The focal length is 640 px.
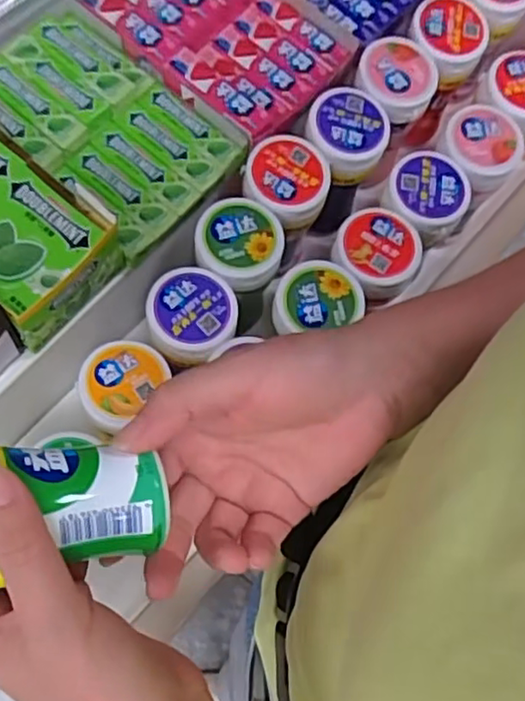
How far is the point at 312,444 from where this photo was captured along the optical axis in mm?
289

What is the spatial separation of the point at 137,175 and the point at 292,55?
0.139 metres

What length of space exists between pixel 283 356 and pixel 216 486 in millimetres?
70

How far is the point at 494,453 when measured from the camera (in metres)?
0.205

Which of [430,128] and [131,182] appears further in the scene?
[430,128]

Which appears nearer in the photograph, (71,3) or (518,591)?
(518,591)

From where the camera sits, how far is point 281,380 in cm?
26.3

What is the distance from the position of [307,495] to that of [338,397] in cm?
5.1

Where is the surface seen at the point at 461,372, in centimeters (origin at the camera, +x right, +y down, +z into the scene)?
(8.9, 1.5, 30.0)

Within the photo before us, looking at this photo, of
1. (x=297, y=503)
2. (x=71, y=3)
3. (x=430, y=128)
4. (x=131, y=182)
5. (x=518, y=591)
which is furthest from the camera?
(x=430, y=128)

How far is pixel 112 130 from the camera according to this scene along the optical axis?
45.1 cm

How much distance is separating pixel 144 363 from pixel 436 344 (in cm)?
16.5

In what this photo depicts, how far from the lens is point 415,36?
1.685 feet

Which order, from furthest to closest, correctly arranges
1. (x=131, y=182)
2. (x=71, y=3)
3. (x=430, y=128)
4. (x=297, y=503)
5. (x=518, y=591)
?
1. (x=430, y=128)
2. (x=71, y=3)
3. (x=131, y=182)
4. (x=297, y=503)
5. (x=518, y=591)

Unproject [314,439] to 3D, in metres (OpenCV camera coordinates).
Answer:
(0.023, 0.043, 0.289)

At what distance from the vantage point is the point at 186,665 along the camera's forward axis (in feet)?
0.752

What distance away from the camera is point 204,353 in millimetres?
388

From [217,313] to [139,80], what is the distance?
0.560 ft

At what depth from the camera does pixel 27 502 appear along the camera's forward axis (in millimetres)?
207

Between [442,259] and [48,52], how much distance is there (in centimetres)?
31.0

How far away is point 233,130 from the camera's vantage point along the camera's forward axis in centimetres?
45.3

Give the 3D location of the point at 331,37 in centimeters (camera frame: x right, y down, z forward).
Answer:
(4.3, -19.6, 50.2)
